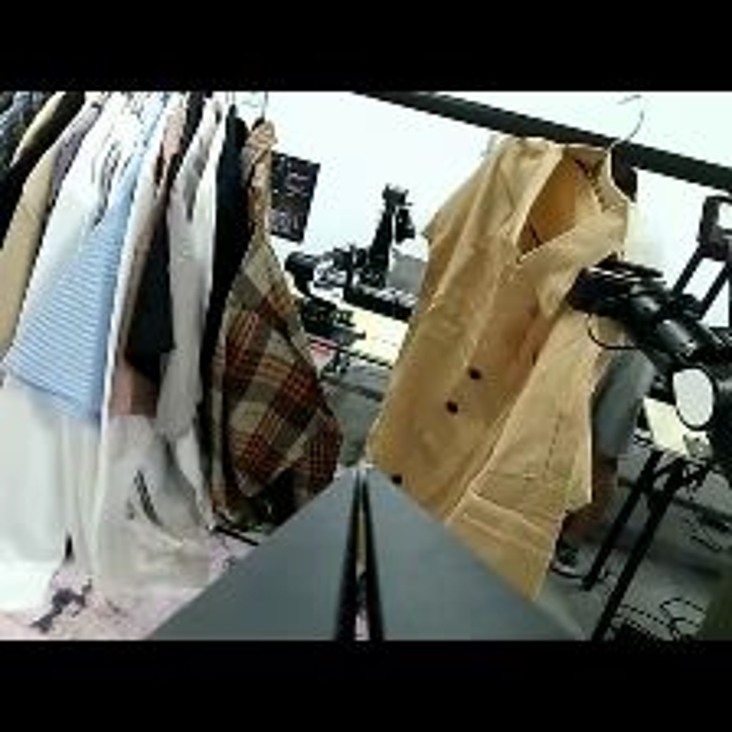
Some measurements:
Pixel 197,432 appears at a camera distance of 40.0 inches.
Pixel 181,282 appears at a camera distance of 35.3 inches.
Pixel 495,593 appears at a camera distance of 4.9 inches.
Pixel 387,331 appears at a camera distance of 102.7 inches.
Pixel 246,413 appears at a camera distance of 38.6 inches.
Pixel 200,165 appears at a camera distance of 36.6 inches.
